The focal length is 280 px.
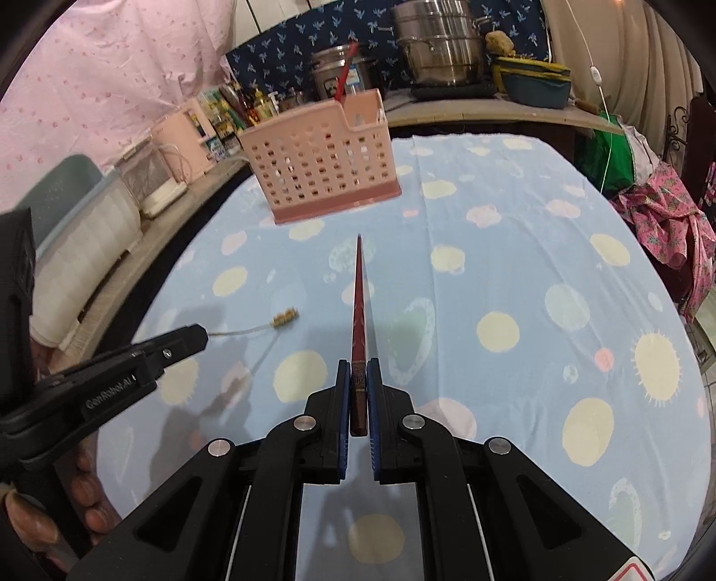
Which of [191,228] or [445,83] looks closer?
[191,228]

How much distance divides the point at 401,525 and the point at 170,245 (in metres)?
0.58

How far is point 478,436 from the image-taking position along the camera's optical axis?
14.7 cm

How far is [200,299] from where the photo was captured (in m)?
0.31

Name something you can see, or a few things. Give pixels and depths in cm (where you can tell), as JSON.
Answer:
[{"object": "plastic bin", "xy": [90, 233]}, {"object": "dark red chopstick", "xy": [358, 309]}, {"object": "pink perforated utensil basket", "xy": [320, 172], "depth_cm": 32.2}]

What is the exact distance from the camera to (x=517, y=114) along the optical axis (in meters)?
0.48

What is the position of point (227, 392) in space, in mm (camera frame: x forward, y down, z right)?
(216, 81, -117)

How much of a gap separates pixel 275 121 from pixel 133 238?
455mm

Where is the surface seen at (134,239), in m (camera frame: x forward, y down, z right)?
(0.461, -0.137, -0.508)

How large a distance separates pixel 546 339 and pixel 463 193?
22.0 centimetres

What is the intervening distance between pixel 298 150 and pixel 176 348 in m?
0.27

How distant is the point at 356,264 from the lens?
263 millimetres

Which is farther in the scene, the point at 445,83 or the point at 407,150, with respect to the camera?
the point at 445,83

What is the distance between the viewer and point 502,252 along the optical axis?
235 millimetres

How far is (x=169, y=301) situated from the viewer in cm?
33.5

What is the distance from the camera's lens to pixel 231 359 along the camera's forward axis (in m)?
0.24

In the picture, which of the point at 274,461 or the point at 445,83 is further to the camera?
the point at 445,83

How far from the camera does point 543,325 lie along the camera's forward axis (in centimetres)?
18.0
